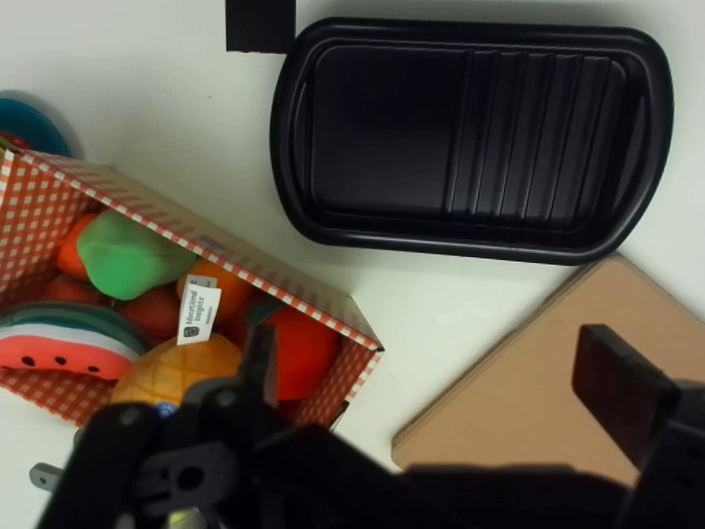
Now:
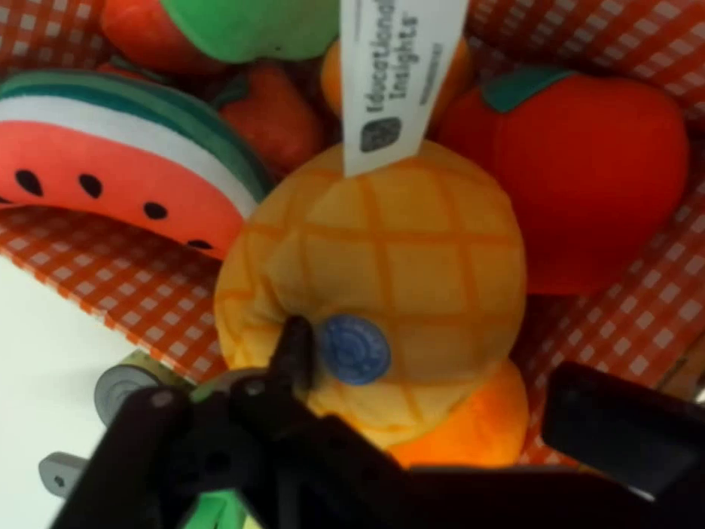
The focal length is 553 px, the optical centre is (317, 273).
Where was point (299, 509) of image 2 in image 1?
on the gripper
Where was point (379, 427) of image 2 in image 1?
hidden
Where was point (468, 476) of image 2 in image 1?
on the gripper
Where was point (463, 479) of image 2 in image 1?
on the gripper
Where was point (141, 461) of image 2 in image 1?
on the gripper
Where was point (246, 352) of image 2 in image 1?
hidden
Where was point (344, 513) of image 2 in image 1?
on the gripper
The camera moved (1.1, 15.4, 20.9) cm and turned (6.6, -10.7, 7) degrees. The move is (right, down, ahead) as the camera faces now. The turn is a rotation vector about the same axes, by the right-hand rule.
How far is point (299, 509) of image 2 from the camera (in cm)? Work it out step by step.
In image 1: it moves with the camera, so can't triangulate
Depth by eye ≈ 10.1 cm
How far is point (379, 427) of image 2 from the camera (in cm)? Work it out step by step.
In image 1: hidden, so can't triangulate
Depth by eye ≈ 15.9 cm
